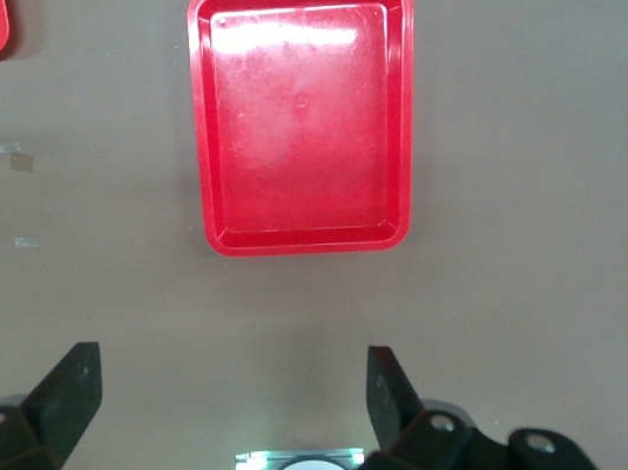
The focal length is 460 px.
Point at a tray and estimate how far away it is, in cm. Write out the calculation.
Location: (302, 235)
Endpoints: (195, 123), (413, 111)
Size in pixels = √((413 - 195)² + (123 - 111)²) = 218 px
Real size ≈ 26.7 cm
Depth = focal length · real size / size in pixels = 460 · 26.7 / 218 = 56.3 cm
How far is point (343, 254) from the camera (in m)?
0.624
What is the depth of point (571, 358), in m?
0.655
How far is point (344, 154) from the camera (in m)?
0.592
